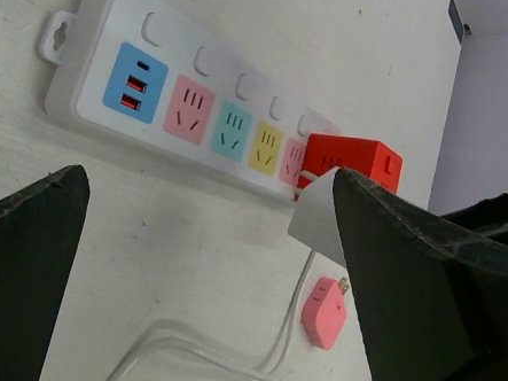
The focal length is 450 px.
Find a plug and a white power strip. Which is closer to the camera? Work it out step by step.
Plug: at (323, 310), depth ≈ 45.5 cm
White power strip: at (143, 77), depth ≈ 23.6 cm
Depths: 23.6 < 45.5
Answer: white power strip
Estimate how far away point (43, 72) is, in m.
0.23
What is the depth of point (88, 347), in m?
0.26
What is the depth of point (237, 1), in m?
0.33
